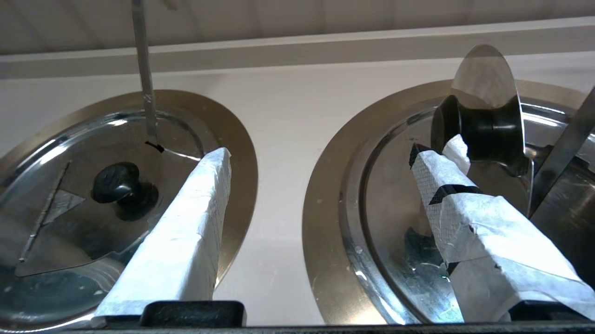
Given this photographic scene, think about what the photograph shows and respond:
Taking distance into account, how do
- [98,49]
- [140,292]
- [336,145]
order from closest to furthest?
1. [140,292]
2. [336,145]
3. [98,49]

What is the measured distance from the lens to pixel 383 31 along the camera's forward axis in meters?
0.302

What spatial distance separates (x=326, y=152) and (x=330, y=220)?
0.218 feet

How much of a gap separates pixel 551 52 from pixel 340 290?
310mm

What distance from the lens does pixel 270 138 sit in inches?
11.38

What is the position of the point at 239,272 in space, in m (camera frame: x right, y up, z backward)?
(-0.043, -0.075, -0.215)

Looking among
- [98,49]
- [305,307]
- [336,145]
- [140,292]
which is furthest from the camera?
[98,49]

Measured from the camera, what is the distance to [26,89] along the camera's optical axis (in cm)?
39.2

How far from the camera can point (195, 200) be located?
88mm

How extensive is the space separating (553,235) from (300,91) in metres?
0.244

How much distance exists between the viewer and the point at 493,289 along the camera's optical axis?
2.64 inches

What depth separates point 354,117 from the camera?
11.37 inches

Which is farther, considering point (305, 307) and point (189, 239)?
point (305, 307)

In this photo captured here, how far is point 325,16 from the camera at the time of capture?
1.047 ft

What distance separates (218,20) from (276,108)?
125 millimetres

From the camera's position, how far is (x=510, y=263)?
66mm

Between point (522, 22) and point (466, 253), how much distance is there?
0.308m

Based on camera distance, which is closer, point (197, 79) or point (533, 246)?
point (533, 246)

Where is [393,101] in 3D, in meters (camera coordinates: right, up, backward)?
(0.092, 0.065, -0.294)

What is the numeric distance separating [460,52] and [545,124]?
10.6cm

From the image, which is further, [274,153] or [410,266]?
[274,153]

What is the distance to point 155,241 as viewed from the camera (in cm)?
7.4

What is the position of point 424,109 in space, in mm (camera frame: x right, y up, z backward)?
(116, 55, -280)
